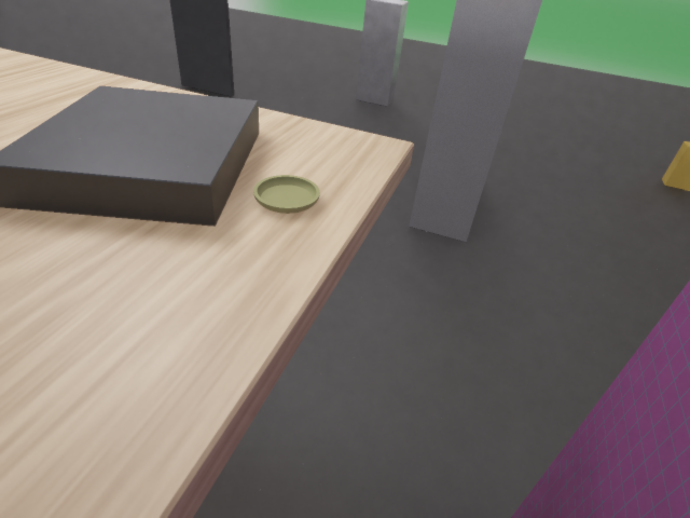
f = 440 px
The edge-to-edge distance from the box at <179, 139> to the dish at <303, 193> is 0.02 m.
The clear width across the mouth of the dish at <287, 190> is 0.05 m.
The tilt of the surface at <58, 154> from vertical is 90°.
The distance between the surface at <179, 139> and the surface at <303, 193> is 0.11 m.
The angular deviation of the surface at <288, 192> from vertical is 90°.
